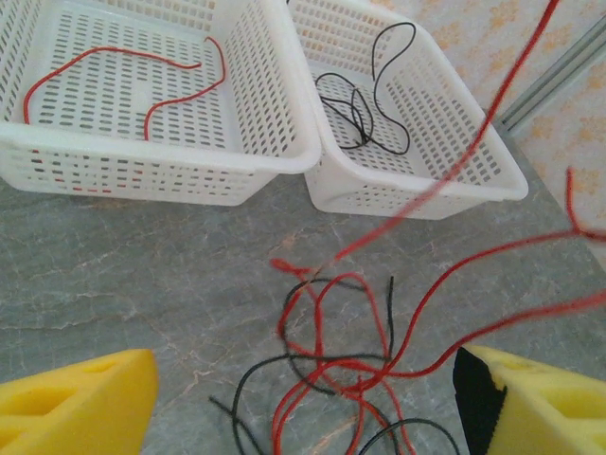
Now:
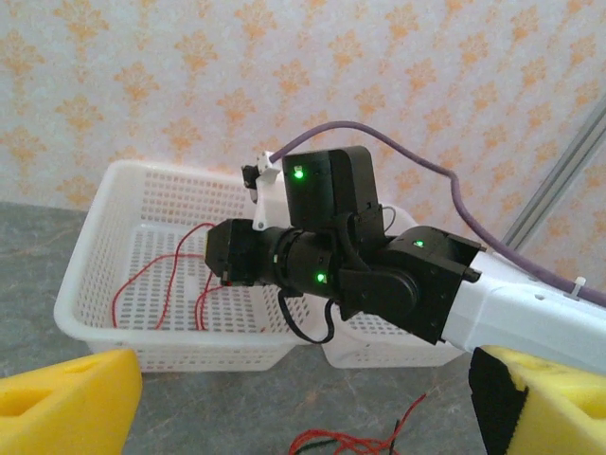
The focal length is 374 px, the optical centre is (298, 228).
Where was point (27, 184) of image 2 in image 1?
out of view
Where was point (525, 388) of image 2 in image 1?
on the gripper
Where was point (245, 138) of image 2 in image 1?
out of view
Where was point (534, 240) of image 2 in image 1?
[565, 93]
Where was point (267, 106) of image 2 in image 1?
out of view
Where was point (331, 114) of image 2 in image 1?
out of view
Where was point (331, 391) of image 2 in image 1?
[313, 237]
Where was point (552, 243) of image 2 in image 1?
[587, 97]
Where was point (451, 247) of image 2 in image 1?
moved
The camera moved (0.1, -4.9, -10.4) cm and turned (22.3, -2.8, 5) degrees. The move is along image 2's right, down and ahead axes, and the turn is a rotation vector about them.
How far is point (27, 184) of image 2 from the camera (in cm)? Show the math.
Match in image 1: out of view, so can't triangulate
Depth by eye ≈ 56.1 cm
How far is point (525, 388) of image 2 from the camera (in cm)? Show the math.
Match in image 1: it moves with the camera, so can't triangulate
Depth by eye ≈ 7.1 cm
